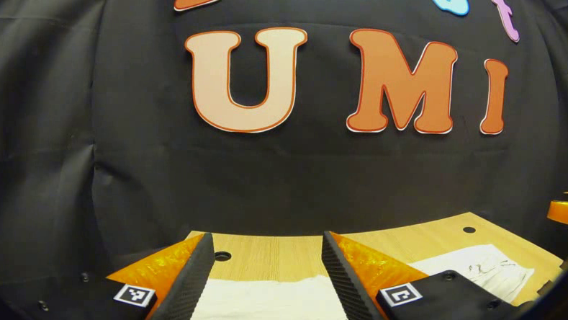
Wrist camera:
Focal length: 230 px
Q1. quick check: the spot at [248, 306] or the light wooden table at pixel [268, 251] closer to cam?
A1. the spot at [248, 306]

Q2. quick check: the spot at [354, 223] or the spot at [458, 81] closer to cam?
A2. the spot at [458, 81]

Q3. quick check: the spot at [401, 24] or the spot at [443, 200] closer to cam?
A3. the spot at [401, 24]

